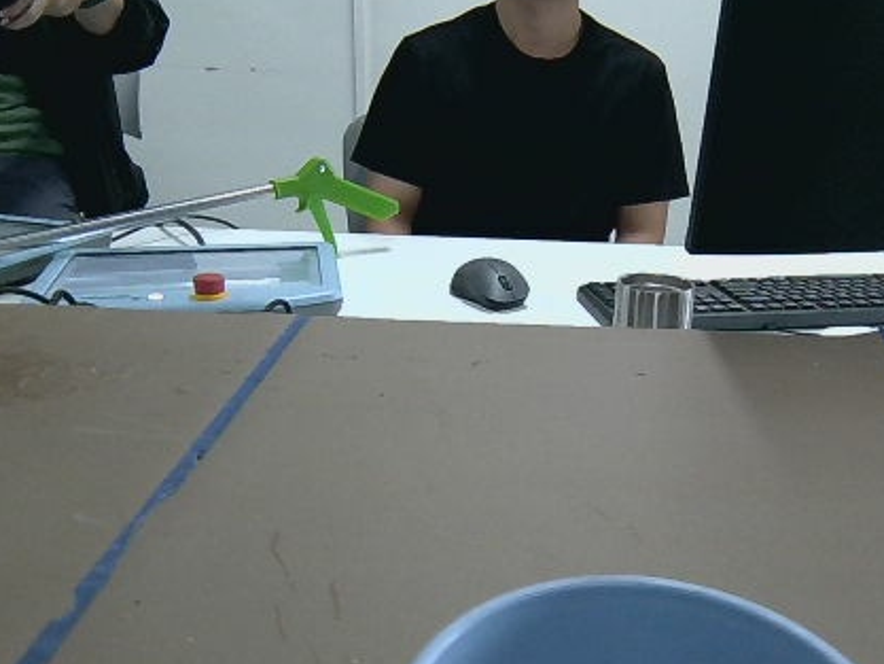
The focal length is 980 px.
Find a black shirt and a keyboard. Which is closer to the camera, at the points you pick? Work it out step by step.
Black shirt: at (533, 107), depth ≈ 151.1 cm
Keyboard: at (791, 300), depth ≈ 105.8 cm
Compare the depths: 105.8 < 151.1
Answer: keyboard
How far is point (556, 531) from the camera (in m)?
0.413
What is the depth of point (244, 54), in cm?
240.6
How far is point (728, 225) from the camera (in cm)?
72.8
